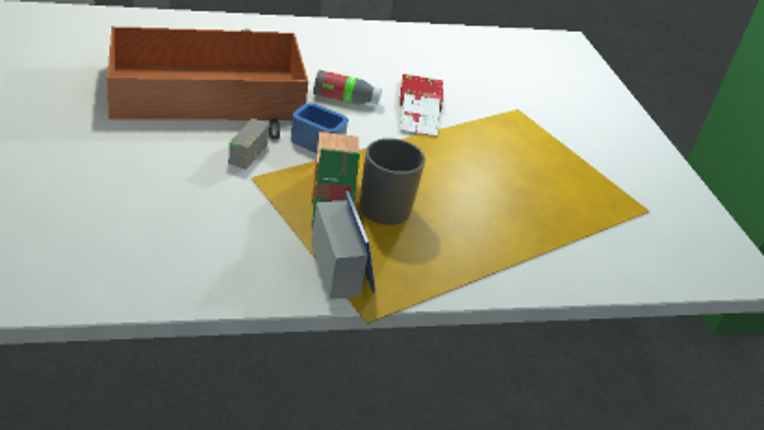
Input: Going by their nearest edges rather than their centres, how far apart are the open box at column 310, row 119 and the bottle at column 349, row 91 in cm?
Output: 8.8cm
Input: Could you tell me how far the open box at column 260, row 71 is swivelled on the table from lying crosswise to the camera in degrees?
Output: 13°
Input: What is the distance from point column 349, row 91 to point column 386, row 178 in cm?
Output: 32.4cm
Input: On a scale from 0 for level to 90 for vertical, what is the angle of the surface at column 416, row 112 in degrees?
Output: 9°
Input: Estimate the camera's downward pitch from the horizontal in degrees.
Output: 39°
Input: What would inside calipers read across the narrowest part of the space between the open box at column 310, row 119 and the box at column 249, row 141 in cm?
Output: 4.0cm
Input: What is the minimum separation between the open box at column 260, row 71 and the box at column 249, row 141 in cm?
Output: 5.5cm
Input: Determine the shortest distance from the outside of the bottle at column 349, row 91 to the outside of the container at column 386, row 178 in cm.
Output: 23.0cm
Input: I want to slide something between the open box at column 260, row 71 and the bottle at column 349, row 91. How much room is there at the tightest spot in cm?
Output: 2.4cm
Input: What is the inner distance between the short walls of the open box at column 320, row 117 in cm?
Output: 6.6cm
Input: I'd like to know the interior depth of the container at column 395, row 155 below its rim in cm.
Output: 9.5cm
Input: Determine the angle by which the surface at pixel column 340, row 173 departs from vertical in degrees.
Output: 31°
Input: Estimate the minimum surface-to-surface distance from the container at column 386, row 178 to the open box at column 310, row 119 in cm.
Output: 10.4cm
